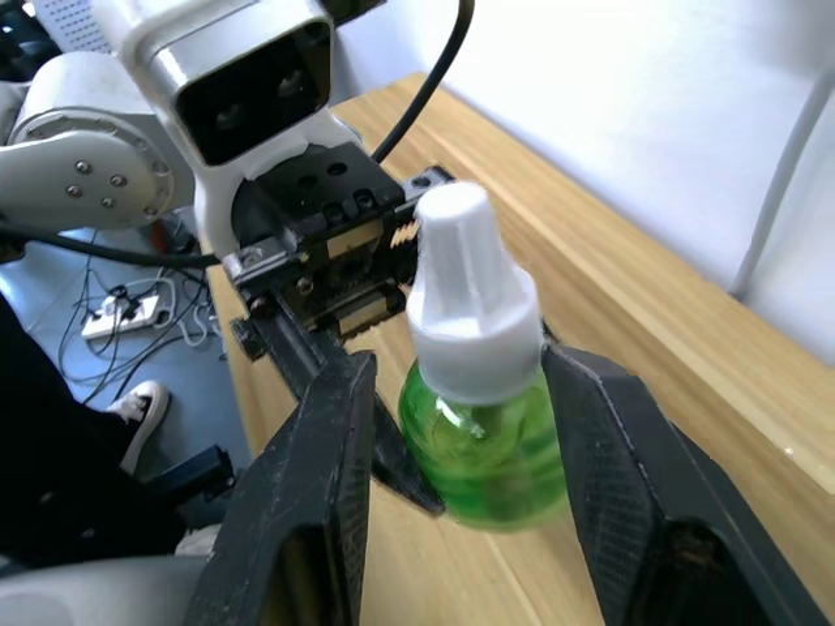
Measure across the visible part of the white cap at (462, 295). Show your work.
Actual size ≈ 2.3 cm
Endpoints: (408, 305), (532, 283)
Size in the image = √((532 − 408)² + (305 − 283)²) = 126 px
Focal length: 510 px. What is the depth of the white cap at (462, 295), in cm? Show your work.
Depth = focal length × actual size ÷ size in the image = 510 × 2.3 ÷ 126 = 9.3 cm
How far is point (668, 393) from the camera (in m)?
0.264
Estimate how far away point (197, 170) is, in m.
0.153
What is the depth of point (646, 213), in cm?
34.5
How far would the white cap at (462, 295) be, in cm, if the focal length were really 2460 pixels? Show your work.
Depth = focal length × actual size ÷ size in the image = 2460 × 2.3 ÷ 126 = 44.9 cm
